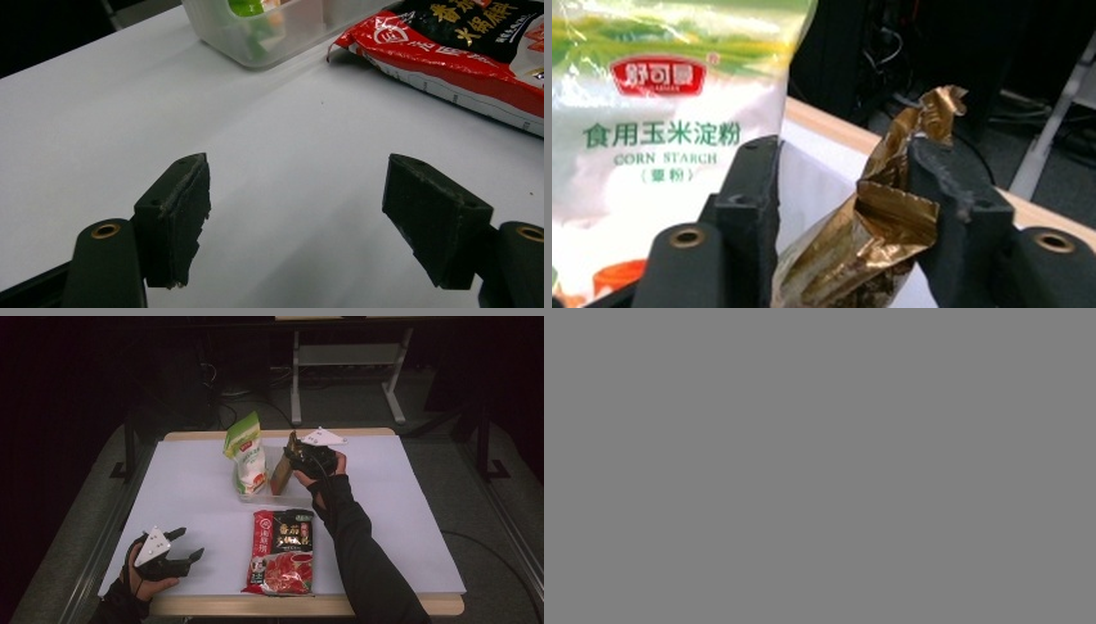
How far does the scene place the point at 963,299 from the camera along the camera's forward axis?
78mm

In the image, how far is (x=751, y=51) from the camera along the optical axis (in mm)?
197

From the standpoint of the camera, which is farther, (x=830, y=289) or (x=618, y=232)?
(x=618, y=232)

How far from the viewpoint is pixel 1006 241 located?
0.241 feet

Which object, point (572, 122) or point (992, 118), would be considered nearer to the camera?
point (572, 122)

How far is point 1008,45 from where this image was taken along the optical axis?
1225 mm

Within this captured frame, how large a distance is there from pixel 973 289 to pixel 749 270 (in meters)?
0.040

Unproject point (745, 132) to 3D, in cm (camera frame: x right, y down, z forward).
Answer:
(-3.9, -1.1, 20.4)

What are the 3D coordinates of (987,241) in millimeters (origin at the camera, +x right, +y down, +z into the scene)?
(28, 15, 73)

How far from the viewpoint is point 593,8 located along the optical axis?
0.557ft

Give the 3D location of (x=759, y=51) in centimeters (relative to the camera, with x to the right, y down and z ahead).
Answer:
(-3.1, -5.0, 19.9)

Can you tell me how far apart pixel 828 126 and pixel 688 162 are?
0.830ft

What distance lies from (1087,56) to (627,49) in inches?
57.26

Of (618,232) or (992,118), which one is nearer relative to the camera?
(618,232)

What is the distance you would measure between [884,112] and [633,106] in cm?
161.6

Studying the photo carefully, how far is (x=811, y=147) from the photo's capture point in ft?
1.262

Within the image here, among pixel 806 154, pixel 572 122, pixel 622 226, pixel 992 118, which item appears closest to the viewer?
pixel 572 122

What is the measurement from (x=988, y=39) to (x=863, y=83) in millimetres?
451

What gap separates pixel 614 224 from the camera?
187 millimetres

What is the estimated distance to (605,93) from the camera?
6.86 inches

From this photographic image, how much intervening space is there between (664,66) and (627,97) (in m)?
0.021

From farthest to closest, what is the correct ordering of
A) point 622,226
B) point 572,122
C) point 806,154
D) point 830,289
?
point 806,154, point 622,226, point 572,122, point 830,289

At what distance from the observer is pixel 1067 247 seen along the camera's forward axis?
0.068 meters
